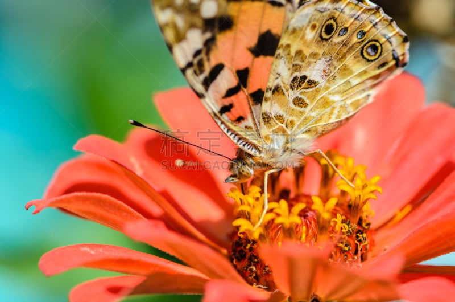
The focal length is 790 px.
Okay, the red petal @ (109, 261) versus pixel (396, 111): which one's closer to the camera? Answer: The red petal @ (109, 261)
Let me know the depth of pixel (442, 25). No need to be exact. Write numbers in words. Answer: Thirteen centimetres
Find the distance between pixel (321, 107) and the camera. No need to be exact. Write numbers in words. Answer: Ten centimetres
What distance separates pixel (446, 15) from the camera? No need to be exact. Write numbers in words. Answer: Thirteen centimetres
Calculate the distance from the red petal @ (109, 261) to pixel (446, 15). No need to be exact. Write numbers in words. Answer: Seven centimetres
Pixel (321, 107) from pixel (396, 111), distance? No need to be exact. Write numbers in words. Answer: Two centimetres
